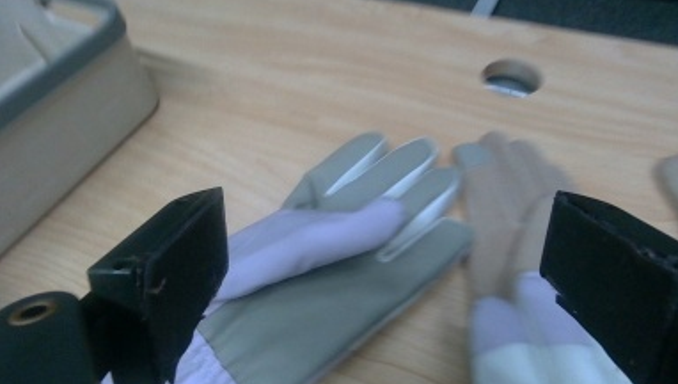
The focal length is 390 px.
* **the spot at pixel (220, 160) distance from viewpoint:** 312 mm
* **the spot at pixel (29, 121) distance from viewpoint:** 254 mm
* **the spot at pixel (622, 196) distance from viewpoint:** 259 mm
